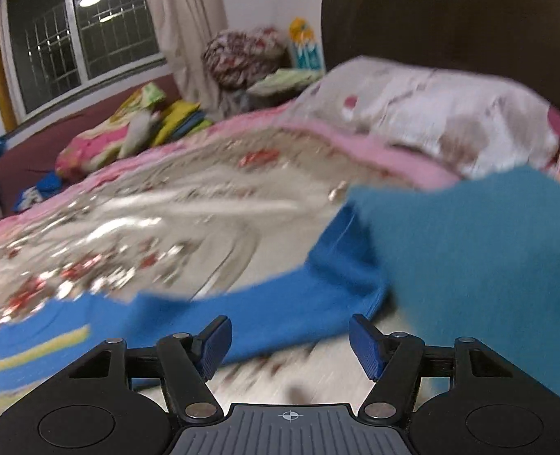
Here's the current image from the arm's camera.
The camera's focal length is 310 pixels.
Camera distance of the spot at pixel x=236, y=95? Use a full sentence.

The camera's distance to the spot at pixel x=236, y=95 comes out to 6.0 ft.

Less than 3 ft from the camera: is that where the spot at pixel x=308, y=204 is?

Yes.

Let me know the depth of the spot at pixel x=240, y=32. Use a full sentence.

The spot at pixel x=240, y=32 lies at roughly 5.2 ft from the camera.

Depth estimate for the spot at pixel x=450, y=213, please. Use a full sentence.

The camera's distance to the spot at pixel x=450, y=213 comes out to 0.7 ft.

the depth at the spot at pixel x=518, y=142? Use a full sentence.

The spot at pixel x=518, y=142 appears at a camera distance of 1.1 ft.

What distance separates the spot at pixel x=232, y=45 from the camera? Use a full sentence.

From the viewpoint of this photo, the spot at pixel x=232, y=45 is 5.2 ft away.

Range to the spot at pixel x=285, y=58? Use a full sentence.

The range from the camera to the spot at pixel x=285, y=58 is 5.9 ft.

